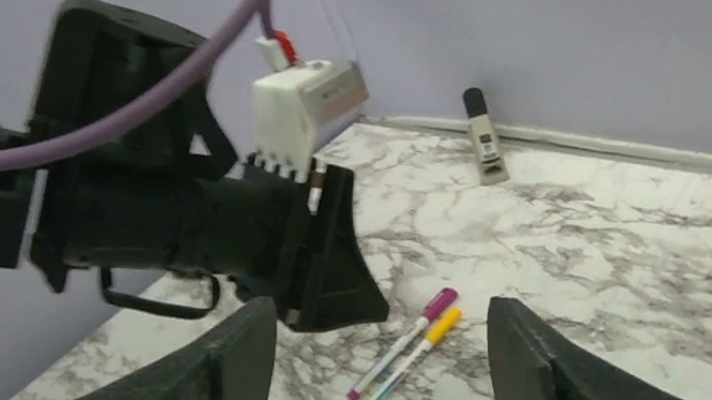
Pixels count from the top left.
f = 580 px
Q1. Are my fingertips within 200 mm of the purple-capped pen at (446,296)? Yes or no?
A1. no

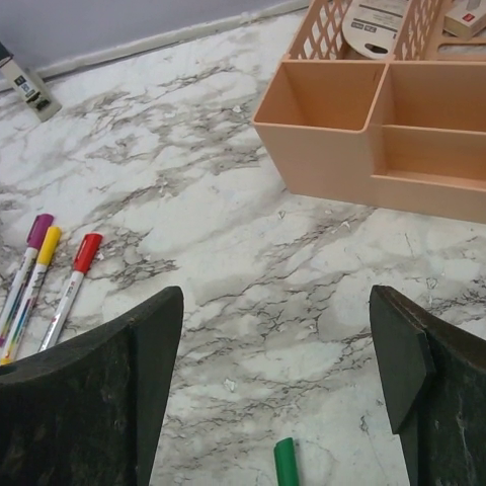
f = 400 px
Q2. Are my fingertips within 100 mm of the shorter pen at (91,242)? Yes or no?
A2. no

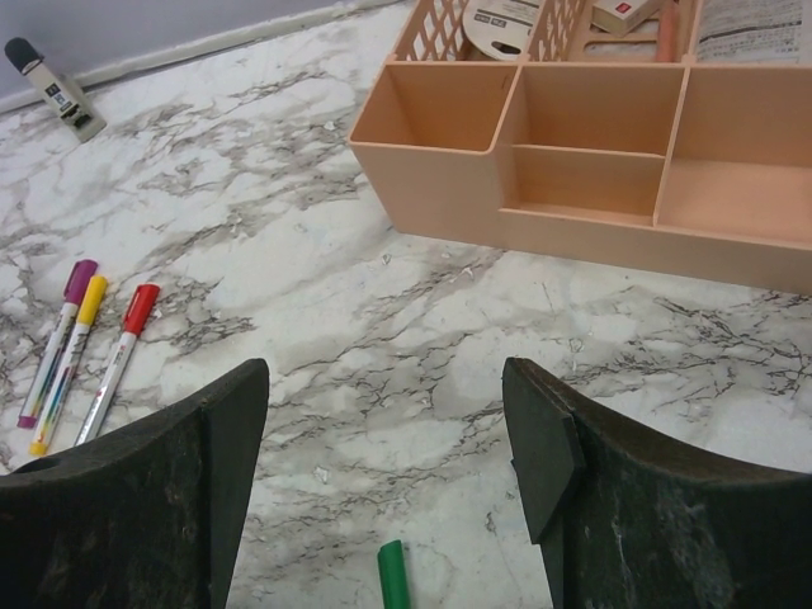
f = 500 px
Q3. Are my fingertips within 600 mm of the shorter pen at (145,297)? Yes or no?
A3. yes

